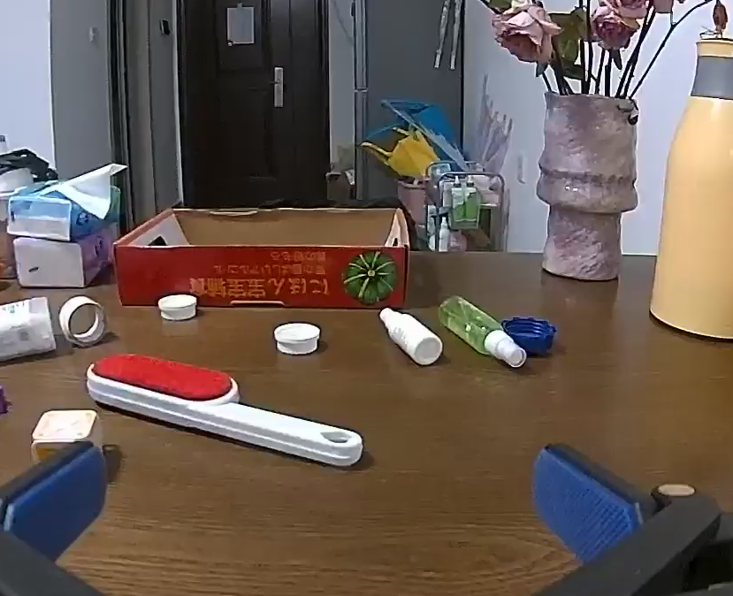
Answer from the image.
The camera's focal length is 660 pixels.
**How far from the camera would you say the red cardboard box at (263, 261) is?**
27.8 in

**Find a red-and-white lint brush and give the pixel.**
(214, 405)

